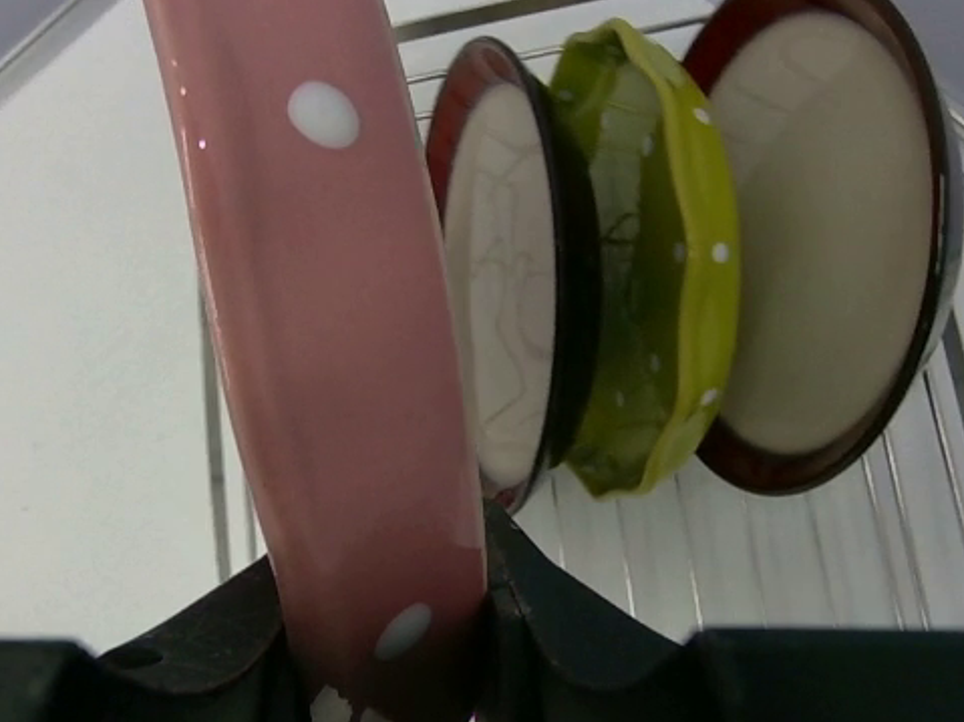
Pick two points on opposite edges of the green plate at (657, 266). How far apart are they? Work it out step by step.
Physical size ≈ 16.1 cm
Edges: (638, 30), (657, 484)
Size in the image = √((657 − 638)² + (484 − 30)²) = 454 px
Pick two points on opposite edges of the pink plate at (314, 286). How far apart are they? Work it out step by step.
Physical size ≈ 2.4 cm
Edges: (217, 349), (445, 302)
Size in the image = √((445 − 217)² + (349 − 302)²) = 233 px
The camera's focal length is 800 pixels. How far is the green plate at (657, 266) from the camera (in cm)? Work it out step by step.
Distance = focal length × physical size ÷ size in the image = 800 × 16.1 ÷ 454 = 28.4 cm
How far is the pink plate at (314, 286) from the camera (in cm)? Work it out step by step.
Distance = focal length × physical size ÷ size in the image = 800 × 2.4 ÷ 233 = 8.2 cm
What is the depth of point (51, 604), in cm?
47.4
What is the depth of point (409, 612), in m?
0.090
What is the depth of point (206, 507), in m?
0.464
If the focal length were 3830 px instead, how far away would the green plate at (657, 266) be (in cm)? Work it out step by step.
Distance = focal length × physical size ÷ size in the image = 3830 × 16.1 ÷ 454 = 135.8 cm
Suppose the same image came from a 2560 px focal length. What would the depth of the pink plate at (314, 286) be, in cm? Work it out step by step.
Distance = focal length × physical size ÷ size in the image = 2560 × 2.4 ÷ 233 = 26.4 cm
